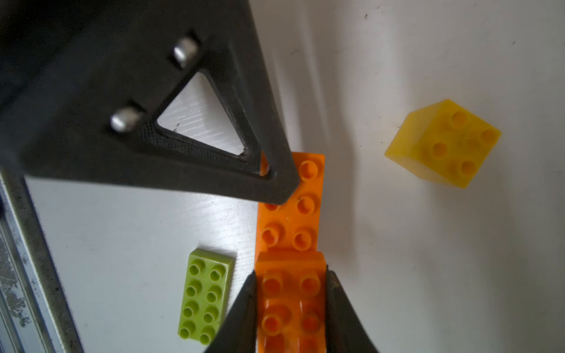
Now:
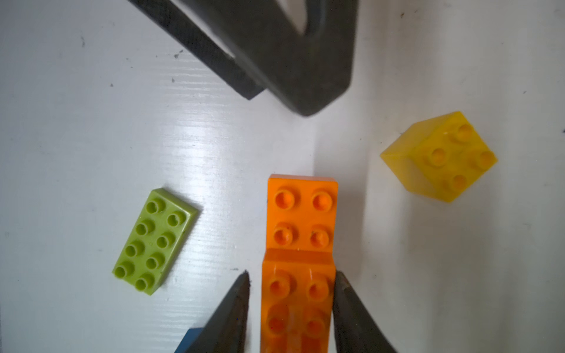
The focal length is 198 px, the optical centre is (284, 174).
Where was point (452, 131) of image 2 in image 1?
[446, 122]
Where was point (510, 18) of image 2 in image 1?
out of view
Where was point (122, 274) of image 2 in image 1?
[186, 334]
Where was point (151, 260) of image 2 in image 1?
[207, 315]
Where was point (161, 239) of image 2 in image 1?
[210, 295]
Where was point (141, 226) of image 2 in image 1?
[190, 288]
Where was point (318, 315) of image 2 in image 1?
moved
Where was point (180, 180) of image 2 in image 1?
[210, 236]
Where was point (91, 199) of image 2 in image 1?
[142, 276]
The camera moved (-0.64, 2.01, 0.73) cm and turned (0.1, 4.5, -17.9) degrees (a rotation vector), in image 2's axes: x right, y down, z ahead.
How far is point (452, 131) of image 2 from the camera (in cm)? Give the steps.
In image 1: (446, 122)
Lens distortion: small
Without the rotation = (446, 122) rotated by (-0.1, -4.5, 17.9) degrees = (429, 172)
Shift in y = 172 − 131 = 41 px
Pixels from centre = 172 − 174 = -2 px
Depth = (focal length × move down − pixels from centre × move ahead) / shift = (198 × 2.01 − (-2) × 0.73) / 41 = (397.98 − (-1.46)) / 41 = 399.44 / 41 = 9.7 cm
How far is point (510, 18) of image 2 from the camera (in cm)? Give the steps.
In image 1: out of view, so can't triangulate
Depth by eye ≈ 13.3 cm
